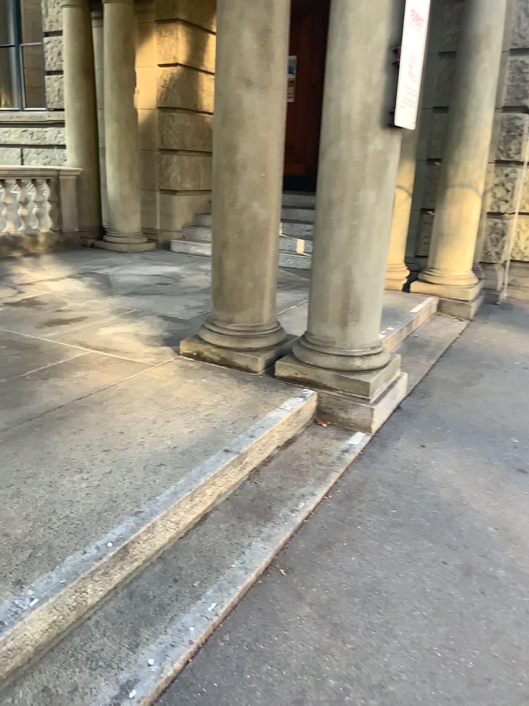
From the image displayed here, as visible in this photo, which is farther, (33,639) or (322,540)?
(322,540)

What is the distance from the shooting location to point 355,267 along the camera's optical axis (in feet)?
10.3

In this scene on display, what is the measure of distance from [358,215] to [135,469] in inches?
67.2

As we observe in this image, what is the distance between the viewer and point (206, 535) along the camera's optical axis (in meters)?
2.19

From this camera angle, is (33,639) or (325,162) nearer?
(33,639)

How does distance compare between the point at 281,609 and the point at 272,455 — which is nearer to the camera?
the point at 281,609

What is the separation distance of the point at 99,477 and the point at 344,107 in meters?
2.11

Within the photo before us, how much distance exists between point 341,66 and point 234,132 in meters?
0.67

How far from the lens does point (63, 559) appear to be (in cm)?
178

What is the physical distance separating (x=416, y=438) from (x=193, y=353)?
139 cm

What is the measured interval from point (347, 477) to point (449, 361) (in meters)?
1.95

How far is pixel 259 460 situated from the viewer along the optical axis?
272 centimetres

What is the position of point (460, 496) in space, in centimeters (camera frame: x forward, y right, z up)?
(263, 88, -68)

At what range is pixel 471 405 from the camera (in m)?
3.61

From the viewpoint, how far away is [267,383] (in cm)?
331

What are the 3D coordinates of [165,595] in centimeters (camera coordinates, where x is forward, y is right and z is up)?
(188, -31, -80)

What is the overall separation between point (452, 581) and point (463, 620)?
0.60 feet

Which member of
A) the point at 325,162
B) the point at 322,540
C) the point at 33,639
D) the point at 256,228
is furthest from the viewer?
the point at 256,228

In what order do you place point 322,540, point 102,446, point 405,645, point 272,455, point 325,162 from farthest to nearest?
point 325,162
point 272,455
point 102,446
point 322,540
point 405,645

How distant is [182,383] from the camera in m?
3.20

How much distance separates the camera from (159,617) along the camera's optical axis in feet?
5.87

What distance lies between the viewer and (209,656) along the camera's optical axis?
67.8 inches

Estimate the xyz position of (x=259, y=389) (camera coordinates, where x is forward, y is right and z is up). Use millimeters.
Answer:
(3215, -24, -239)
